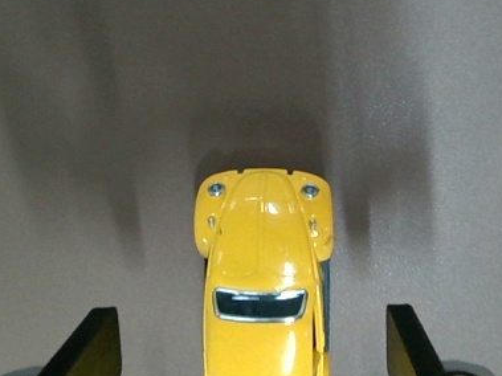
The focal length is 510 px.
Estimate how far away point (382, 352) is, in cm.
19.6
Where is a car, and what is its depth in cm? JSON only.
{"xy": [261, 314], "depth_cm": 14.5}
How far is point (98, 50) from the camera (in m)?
0.178
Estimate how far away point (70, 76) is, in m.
0.180
